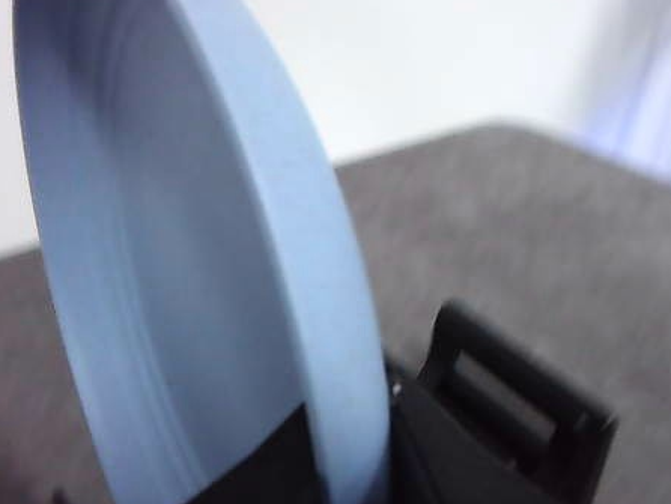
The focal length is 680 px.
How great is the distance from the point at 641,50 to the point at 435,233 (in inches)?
24.60

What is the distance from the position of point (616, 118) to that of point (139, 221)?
3.309 feet

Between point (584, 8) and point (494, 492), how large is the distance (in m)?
0.934

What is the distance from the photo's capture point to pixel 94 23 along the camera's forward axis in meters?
0.172

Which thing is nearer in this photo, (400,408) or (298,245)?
(298,245)

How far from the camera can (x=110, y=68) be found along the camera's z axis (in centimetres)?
18.0

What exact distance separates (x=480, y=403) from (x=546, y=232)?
0.945 feet

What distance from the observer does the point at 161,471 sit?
21.7 cm

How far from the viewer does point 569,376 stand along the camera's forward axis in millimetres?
459

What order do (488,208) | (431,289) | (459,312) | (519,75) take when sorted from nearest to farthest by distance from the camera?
(459,312)
(431,289)
(488,208)
(519,75)

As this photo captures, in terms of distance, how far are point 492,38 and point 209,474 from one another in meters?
0.719

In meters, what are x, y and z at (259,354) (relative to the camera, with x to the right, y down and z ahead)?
(-0.019, 0.025, 0.170)

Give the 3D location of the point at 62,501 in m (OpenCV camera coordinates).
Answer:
(-0.116, 0.106, 0.297)

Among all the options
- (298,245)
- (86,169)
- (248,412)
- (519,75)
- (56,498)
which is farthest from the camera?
(519,75)

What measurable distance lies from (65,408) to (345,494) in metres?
0.382

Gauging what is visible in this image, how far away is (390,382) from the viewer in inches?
4.73

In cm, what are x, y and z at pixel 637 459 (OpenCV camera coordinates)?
(17.9, 12.4, 39.9)

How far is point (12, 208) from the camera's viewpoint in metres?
0.567

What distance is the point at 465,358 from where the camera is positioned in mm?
394

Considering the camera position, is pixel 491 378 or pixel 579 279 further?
pixel 579 279

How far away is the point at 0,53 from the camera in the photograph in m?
0.514

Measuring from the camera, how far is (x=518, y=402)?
15.04 inches

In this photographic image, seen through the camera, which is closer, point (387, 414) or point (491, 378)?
point (387, 414)
